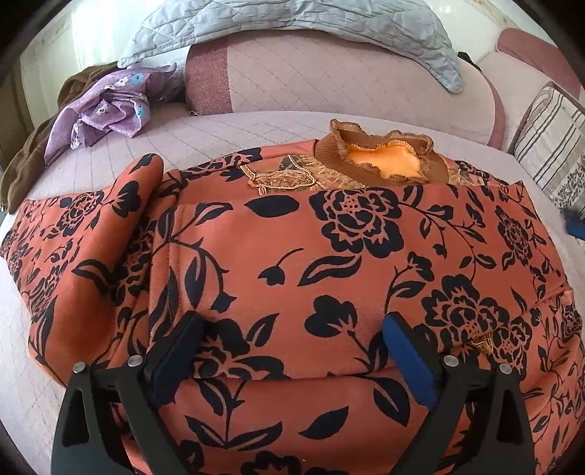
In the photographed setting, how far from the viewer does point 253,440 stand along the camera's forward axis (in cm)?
7.2

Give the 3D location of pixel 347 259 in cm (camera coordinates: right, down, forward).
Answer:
(2.9, 0.5, 11.8)

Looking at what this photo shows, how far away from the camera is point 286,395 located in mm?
84

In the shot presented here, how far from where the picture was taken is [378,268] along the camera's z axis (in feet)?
0.38

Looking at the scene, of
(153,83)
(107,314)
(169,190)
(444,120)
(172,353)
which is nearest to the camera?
(172,353)

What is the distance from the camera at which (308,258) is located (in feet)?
0.38

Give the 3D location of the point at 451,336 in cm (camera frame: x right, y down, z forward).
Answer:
(8.9, 4.9, 9.6)

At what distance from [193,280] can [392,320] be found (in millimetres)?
99

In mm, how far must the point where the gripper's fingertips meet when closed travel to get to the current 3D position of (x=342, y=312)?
37

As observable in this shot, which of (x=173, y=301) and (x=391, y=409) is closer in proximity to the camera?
(x=391, y=409)

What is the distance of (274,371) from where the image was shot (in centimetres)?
8.8

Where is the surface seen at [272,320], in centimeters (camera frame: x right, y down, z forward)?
(-0.9, 3.2, 10.0)

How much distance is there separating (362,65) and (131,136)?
0.49 meters

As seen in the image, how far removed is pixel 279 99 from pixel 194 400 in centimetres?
49.7

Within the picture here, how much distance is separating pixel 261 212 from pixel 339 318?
0.242 feet

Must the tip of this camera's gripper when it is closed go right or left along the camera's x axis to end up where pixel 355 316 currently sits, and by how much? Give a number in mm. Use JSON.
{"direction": "right", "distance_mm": 31}

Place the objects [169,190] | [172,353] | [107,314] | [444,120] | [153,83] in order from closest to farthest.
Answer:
1. [172,353]
2. [107,314]
3. [169,190]
4. [153,83]
5. [444,120]

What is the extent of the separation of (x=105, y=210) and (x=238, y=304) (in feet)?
0.37

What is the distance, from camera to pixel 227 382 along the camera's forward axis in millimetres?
86

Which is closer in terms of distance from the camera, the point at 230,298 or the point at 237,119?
the point at 230,298

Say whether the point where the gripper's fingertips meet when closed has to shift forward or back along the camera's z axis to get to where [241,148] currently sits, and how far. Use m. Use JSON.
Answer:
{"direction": "forward", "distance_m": 0.144}

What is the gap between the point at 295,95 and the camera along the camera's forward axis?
38.7cm

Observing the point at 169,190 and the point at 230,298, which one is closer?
the point at 230,298

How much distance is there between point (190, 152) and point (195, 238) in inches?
8.66

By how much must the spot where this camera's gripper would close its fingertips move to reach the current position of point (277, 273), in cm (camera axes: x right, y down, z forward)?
(-0.7, -2.3, -1.8)

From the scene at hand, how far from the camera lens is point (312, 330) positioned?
0.10 meters

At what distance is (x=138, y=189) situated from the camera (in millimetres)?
131
